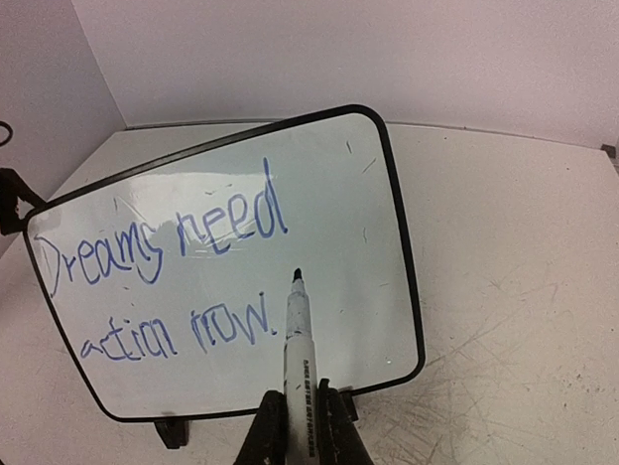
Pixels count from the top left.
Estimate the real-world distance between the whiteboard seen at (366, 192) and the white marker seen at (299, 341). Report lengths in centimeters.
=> Approximately 13.3 cm.
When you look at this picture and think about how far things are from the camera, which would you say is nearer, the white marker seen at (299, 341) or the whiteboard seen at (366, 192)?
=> The white marker.
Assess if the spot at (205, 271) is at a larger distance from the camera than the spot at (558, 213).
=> No.
